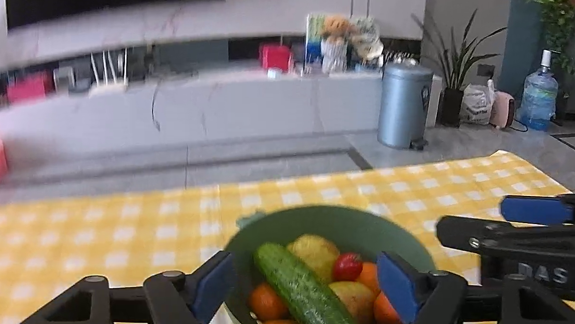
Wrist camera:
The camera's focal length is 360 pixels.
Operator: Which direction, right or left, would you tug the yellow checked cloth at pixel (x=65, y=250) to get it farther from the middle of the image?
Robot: left
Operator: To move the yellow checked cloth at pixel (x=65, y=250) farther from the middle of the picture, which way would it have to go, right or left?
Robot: left
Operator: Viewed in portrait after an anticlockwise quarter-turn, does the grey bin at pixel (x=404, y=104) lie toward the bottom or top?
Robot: top
